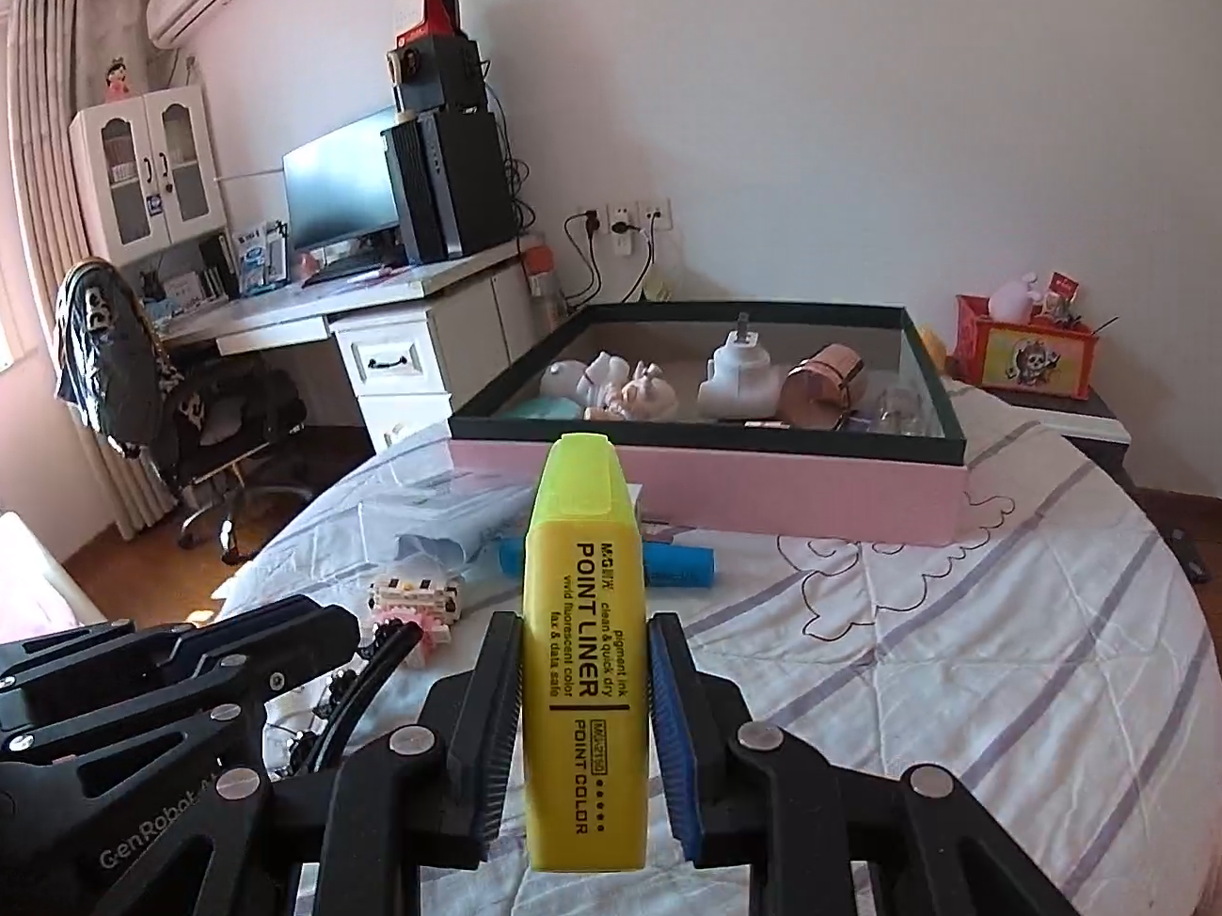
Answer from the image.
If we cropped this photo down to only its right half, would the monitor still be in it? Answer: No
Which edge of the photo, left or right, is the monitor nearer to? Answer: Left
